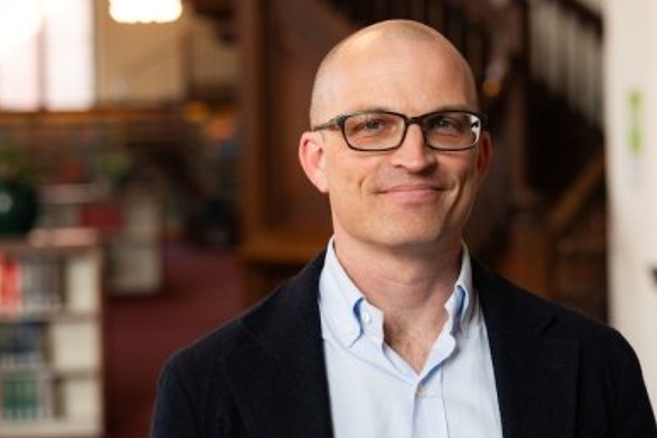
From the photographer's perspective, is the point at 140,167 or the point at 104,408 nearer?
the point at 104,408

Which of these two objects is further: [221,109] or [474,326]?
[221,109]

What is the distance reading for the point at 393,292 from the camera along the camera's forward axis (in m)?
1.68

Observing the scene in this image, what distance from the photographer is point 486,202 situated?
7.10 metres

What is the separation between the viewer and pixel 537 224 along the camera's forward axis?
6.65 meters

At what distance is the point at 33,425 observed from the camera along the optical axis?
833cm

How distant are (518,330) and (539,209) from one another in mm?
5051

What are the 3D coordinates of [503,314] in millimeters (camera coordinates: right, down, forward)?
(206, 113, 1704)

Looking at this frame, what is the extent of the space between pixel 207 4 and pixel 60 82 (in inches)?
637

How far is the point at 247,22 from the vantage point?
8.46 metres

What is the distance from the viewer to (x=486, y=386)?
5.49 ft

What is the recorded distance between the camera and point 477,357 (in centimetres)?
169

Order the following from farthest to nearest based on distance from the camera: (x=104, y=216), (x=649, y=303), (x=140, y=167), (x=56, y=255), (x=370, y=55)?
(x=140, y=167) > (x=104, y=216) > (x=56, y=255) > (x=649, y=303) > (x=370, y=55)

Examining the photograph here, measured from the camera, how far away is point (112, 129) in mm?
23102

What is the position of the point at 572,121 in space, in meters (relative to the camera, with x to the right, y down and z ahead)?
(1.52, -0.61, 9.00)

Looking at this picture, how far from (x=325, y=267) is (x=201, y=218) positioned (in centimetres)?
1978

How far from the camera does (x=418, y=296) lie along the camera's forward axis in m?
1.68

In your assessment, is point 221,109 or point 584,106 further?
point 221,109

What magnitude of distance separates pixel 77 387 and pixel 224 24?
2575 millimetres

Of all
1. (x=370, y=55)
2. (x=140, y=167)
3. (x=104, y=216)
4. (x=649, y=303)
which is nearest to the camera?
(x=370, y=55)

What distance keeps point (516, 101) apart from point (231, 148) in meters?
16.4

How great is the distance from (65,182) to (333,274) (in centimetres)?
1929

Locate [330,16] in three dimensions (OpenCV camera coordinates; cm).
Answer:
(1, -114, 817)
